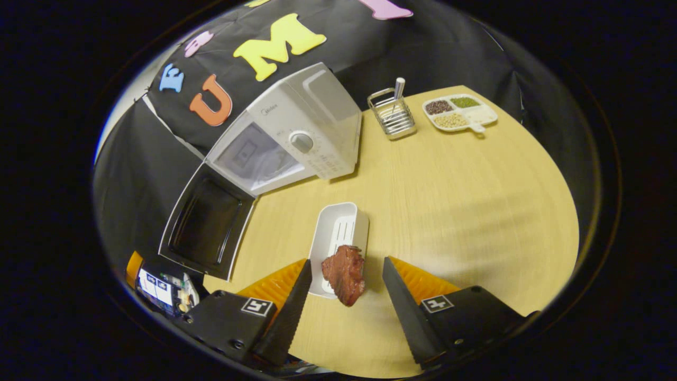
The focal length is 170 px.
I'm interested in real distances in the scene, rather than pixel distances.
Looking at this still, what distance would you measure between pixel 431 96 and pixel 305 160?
1.425 ft

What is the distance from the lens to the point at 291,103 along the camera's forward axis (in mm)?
211

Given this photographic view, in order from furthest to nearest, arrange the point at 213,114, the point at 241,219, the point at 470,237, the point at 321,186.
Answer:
the point at 213,114, the point at 241,219, the point at 321,186, the point at 470,237

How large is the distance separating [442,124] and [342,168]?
0.796 feet

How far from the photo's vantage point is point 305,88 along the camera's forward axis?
0.763 ft

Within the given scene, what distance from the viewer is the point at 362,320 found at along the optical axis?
0.548 feet

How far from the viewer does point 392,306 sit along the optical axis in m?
0.163

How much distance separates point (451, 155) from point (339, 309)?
33.8 centimetres

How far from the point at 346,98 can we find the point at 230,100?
0.615 metres

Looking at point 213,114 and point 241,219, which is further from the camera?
point 213,114

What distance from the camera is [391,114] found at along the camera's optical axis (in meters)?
0.326

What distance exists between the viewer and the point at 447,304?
0.056m

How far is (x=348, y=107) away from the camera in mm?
378

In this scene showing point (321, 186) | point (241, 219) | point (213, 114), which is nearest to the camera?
point (321, 186)

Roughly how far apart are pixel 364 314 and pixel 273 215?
0.358 meters

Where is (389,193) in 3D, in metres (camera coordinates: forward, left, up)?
(0.280, -0.084, 0.002)

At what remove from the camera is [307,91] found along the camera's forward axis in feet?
0.770

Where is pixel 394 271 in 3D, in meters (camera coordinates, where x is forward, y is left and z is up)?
(0.113, -0.042, -0.067)

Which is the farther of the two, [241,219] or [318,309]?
[241,219]

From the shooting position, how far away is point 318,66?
30.1 centimetres

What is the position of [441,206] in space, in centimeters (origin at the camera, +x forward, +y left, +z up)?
(21.3, -14.5, -1.9)

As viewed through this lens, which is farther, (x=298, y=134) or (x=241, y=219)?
(x=241, y=219)

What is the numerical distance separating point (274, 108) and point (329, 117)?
0.335 feet
